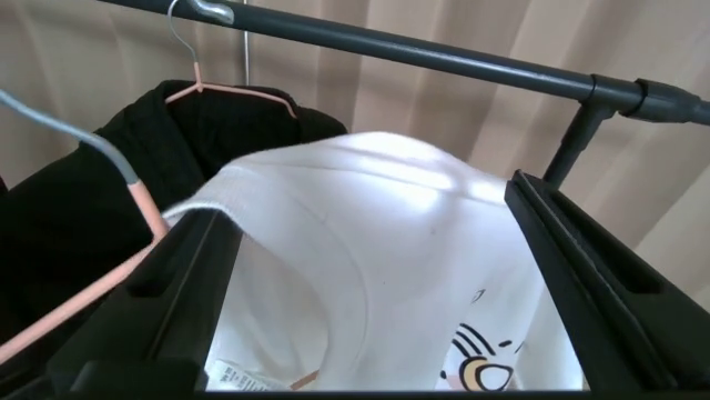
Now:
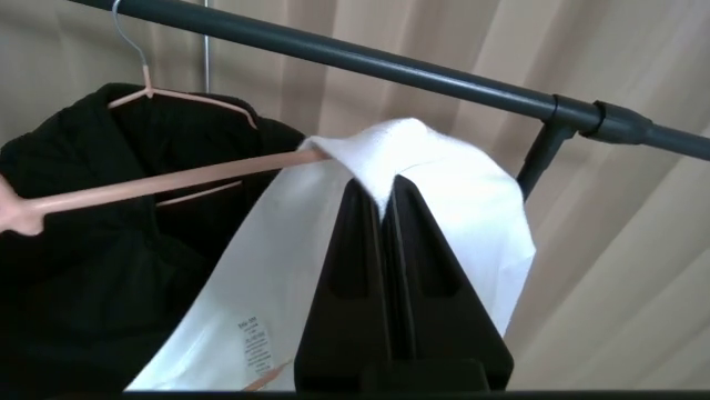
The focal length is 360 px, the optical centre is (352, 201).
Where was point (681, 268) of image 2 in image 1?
out of view
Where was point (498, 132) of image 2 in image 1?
[535, 115]
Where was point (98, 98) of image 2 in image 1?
[156, 94]
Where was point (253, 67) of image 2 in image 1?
[290, 58]
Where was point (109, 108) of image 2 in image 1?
[166, 103]
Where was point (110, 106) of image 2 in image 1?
[167, 101]
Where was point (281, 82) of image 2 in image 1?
[317, 73]
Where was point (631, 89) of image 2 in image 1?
[682, 64]
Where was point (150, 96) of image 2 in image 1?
[200, 90]
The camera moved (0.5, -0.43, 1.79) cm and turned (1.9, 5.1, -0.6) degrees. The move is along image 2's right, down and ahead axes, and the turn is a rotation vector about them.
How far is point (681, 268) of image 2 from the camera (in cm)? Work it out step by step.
In image 1: out of view, so can't triangulate
Depth: about 62.3 cm
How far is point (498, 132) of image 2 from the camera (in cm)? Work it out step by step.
In image 1: (535, 115)
Lens distortion: small
Corrected for the turn = (535, 115) rotated by (-1.9, -5.1, 0.6) degrees = (496, 132)
Shift in x = 496 - 498 = -2 px, too small to triangulate
Depth: about 56.5 cm
